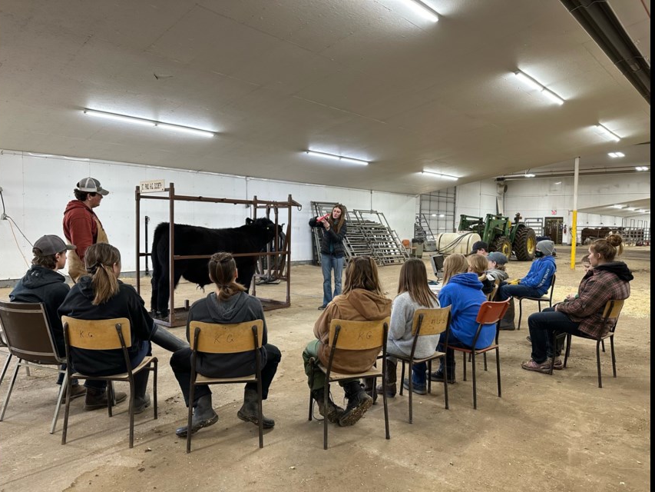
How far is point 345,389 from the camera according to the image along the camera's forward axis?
2.86 meters

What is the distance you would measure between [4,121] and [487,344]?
27.2 feet

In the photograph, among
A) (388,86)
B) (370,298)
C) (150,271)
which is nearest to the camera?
(370,298)

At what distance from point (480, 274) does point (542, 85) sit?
17.8 ft

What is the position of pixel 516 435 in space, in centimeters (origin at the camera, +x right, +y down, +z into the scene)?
(122, 123, 269)

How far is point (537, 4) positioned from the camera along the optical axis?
5.22m

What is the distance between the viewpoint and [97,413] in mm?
2931

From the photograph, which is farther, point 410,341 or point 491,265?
point 491,265

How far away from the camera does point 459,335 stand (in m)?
3.34

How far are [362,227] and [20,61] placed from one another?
11.3 meters

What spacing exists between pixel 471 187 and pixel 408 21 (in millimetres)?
23684

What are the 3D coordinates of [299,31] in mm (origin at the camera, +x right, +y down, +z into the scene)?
(-353, -2729, 5274)

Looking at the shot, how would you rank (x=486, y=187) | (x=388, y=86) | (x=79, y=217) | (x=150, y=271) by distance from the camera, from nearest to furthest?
(x=79, y=217) → (x=388, y=86) → (x=150, y=271) → (x=486, y=187)

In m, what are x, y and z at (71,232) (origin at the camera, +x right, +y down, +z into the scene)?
(-2.41, -0.13, 3.87)

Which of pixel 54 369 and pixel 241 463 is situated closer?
pixel 241 463

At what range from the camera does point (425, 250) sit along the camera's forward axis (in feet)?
66.0

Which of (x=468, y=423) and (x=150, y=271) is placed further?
(x=150, y=271)

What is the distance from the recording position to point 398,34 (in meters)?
5.56

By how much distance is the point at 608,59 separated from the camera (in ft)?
23.5

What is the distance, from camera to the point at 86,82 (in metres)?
6.02

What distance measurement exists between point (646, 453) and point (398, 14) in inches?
195

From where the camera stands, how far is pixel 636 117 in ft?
35.1

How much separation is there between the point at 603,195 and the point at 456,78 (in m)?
24.6
